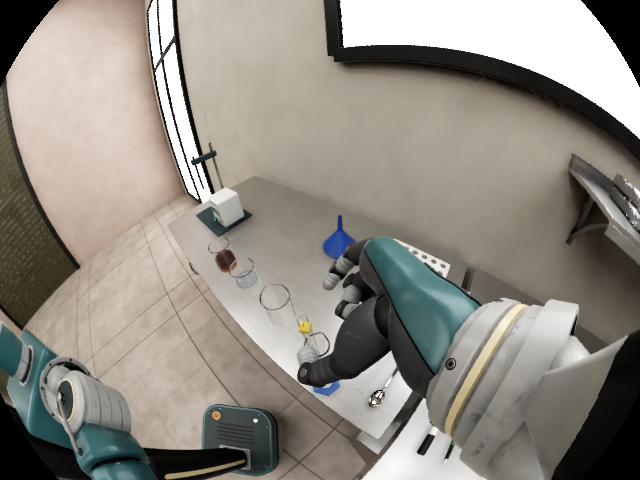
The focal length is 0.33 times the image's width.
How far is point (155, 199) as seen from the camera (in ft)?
9.56

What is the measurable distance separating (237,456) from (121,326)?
1784 millimetres

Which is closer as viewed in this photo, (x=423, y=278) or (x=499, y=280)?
(x=423, y=278)

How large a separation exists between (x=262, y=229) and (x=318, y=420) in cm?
110.9

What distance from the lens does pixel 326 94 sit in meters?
0.67

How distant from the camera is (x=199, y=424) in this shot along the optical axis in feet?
2.76

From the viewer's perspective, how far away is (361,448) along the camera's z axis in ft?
1.52

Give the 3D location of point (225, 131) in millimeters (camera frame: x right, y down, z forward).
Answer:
(-668, -766, 1274)

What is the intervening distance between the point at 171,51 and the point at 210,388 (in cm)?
295.3

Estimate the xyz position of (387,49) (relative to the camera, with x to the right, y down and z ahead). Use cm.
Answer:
(18.7, -52.9, 40.5)

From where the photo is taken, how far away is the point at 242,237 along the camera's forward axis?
2.563 ft

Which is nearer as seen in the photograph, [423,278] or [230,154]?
[423,278]

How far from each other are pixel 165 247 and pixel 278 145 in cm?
215.5

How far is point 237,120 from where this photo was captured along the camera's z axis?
3.648ft

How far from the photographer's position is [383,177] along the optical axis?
0.72 meters

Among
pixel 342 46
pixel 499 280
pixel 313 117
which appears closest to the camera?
pixel 342 46

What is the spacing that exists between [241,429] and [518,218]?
143.0 centimetres

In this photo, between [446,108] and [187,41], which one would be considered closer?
[446,108]

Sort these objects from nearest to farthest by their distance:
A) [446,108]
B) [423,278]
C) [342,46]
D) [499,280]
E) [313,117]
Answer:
[423,278] < [446,108] < [342,46] < [499,280] < [313,117]

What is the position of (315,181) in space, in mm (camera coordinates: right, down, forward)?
(-21, -275, 978)

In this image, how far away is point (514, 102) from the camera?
294 millimetres

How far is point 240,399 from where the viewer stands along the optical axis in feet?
3.33

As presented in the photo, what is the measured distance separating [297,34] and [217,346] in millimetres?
1857
